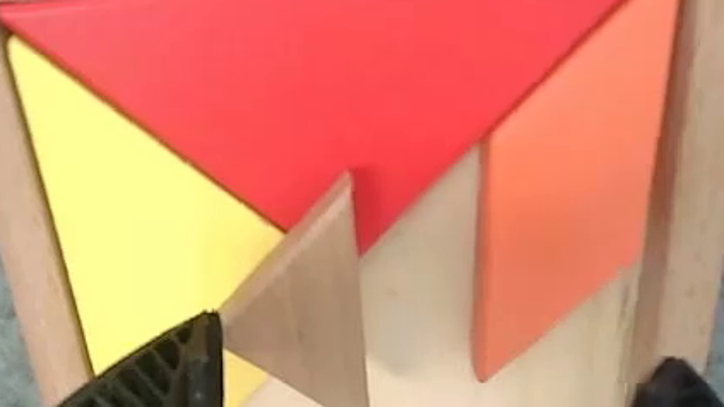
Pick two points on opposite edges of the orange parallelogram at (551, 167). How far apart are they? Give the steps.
True size ≈ 2.8 cm
Opposite edges: (482, 158), (653, 182)
Size in pixels = √((653 - 482)² + (182 - 158)²) = 173 px
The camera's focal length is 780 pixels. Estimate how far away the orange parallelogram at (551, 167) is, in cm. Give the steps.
Distance from the camera = focal length × true size / size in pixels = 780 × 2.8 / 173 = 12.6 cm
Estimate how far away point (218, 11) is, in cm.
11.9
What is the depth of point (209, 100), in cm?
12.6
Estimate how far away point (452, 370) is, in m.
0.156
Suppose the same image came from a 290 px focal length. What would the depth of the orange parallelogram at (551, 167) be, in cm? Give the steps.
Distance from the camera = focal length × true size / size in pixels = 290 × 2.8 / 173 = 4.7 cm
